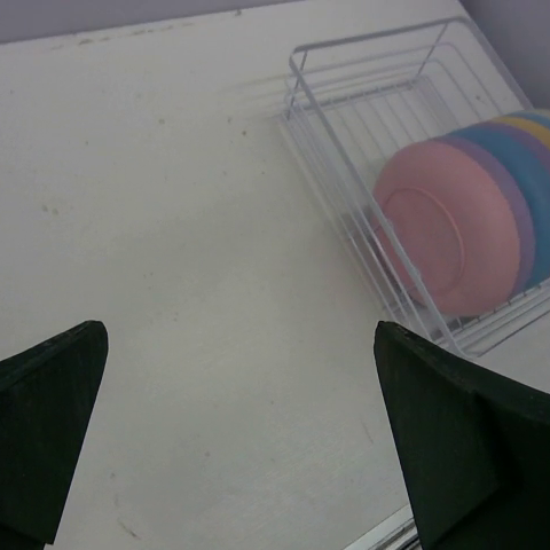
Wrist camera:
Estimate the straight-line distance from the gripper tips to the cream-yellow round plate @ (549, 138). I need it in meters.
0.445

How far forward of the tool tip is the blue plate @ (534, 182), along the tool axis in meters?
0.251

How much do the fingers need to go left or right to get in line with the blue plate @ (534, 182) in meters?
right: 0.265

How big is the gap between the gripper tips and the pink plate @ (448, 211) in meters?
0.341

